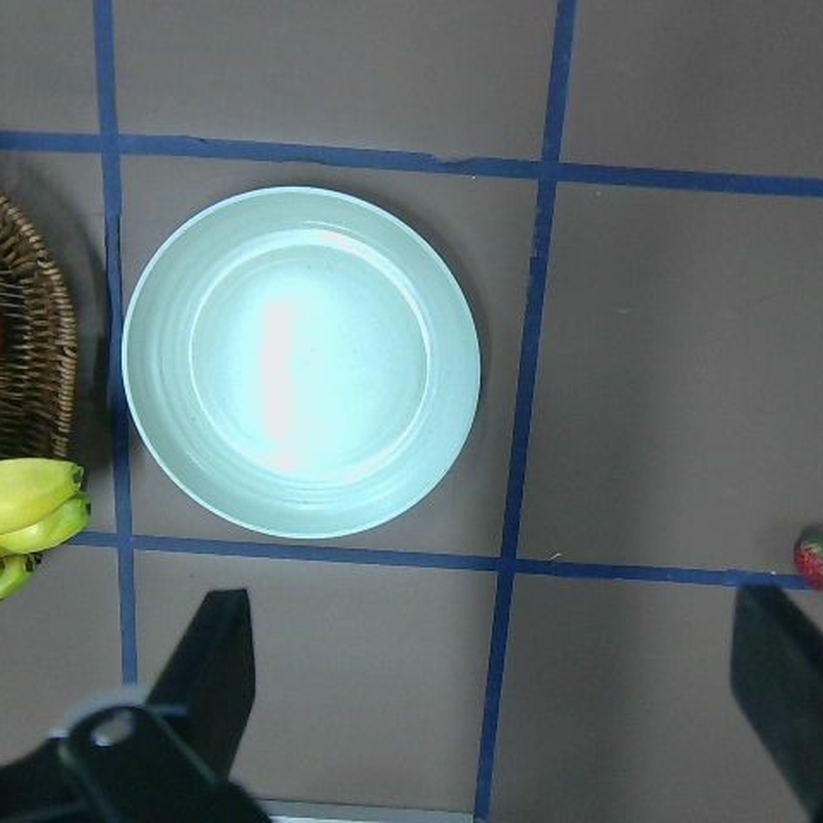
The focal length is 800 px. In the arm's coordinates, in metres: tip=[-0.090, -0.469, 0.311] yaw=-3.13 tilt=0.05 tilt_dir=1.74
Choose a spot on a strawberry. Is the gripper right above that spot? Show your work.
Strawberry: at (822, 556)
Spot straight below the gripper: (461, 343)
Error right in the picture ≈ 0.211 m
Error up in the picture ≈ -0.130 m
Picture right, in the arm's axes = (cos(yaw), sin(yaw)) = (cos(-3.13), sin(-3.13)) = (-1.000, -0.012)
Picture up, in the arm's axes = (-sin(yaw), cos(yaw)) = (0.012, -1.000)
Move = error right × picture right + error up × picture up = 0.211 × (-1.000, -0.012) + (-0.130) × (0.012, -1.000) = (-0.213, 0.127) m
New position = tip + move = (-0.090, -0.469) + (-0.213, 0.127) = (-0.303, -0.342) m
Distance to move = √((-0.213)² + 0.127²) = 0.248 m
Lined up (within 0.02 m)? 0.248 ≥ 0.02, so no
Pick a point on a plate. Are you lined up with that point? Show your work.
Plate: at (304, 359)
Spot straight below the gripper: (461, 343)
Error right in the picture ≈ -0.089 m
Error up in the picture ≈ -0.009 m
Picture right, in the arm's axes = (cos(yaw), sin(yaw)) = (cos(-3.13), sin(-3.13)) = (-1.000, -0.012)
Picture up, in the arm's axes = (-sin(yaw), cos(yaw)) = (0.012, -1.000)
Move = error right × picture right + error up × picture up = -0.089 × (-1.000, -0.012) + (-0.009) × (0.012, -1.000) = (0.089, 0.010) m
New position = tip + move = (-0.090, -0.469) + (0.089, 0.010) = (-0.001, -0.459) m
Distance to move = √(0.089² + 0.010²) = 0.090 m
Lined up (within 0.02 m)? 0.090 ≥ 0.02, so no
